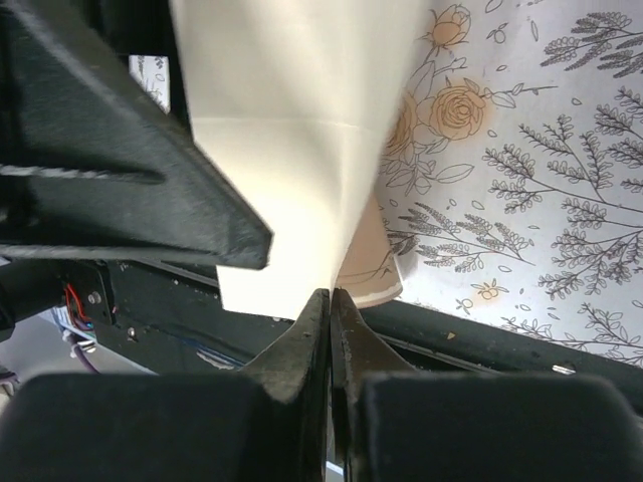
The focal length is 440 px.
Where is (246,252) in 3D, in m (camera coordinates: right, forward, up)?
(-0.021, 0.125, -0.003)

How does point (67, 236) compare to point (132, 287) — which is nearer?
point (67, 236)

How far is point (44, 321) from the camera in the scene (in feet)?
1.922

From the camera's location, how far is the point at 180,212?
12.3 cm

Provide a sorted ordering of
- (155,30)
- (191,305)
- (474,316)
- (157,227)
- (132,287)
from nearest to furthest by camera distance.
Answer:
(157,227), (155,30), (474,316), (191,305), (132,287)

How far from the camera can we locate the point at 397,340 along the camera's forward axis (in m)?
0.285

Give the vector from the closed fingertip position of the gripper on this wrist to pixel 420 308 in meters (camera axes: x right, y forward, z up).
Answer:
(0.058, 0.117, -0.022)

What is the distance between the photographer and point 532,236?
21.4cm

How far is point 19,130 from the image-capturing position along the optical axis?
0.395 ft

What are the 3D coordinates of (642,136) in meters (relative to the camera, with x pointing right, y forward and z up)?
(0.135, 0.177, 0.044)

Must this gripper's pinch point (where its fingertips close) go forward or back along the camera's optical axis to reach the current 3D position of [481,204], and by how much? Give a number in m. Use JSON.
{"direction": "forward", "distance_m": 0.074}

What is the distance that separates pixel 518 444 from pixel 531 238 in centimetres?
20.7

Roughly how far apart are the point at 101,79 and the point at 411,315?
0.708ft

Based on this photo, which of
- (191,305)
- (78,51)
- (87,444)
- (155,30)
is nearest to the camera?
(87,444)

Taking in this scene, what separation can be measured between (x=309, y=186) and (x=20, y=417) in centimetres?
17.3

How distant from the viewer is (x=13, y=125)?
120mm

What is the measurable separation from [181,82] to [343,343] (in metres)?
0.154

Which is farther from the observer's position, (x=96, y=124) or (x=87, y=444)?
(x=96, y=124)

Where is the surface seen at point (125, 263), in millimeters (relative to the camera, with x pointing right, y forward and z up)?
(-192, 428, -22)

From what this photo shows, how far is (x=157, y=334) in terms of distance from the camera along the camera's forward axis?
17.04 inches

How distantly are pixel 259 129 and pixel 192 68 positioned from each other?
0.038m

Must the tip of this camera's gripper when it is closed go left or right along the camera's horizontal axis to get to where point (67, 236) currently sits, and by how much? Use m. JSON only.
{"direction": "left", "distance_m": 0.077}

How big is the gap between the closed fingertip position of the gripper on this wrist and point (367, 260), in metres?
0.092

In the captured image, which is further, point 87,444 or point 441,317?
point 441,317

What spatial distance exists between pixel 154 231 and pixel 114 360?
446 millimetres

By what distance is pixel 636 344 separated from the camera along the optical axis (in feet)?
0.666

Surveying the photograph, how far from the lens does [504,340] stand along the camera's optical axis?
242 mm
